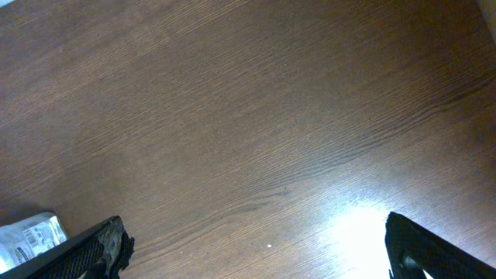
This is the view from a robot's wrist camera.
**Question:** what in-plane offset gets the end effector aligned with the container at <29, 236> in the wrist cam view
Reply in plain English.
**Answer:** Relative to where the gripper currently aims, the container at <29, 236> lies 258 mm left and 158 mm down.

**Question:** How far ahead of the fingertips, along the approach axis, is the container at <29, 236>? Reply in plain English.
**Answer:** Along the gripper's pointing direction, the container at <29, 236> lies ahead of the fingertips by 147 mm.

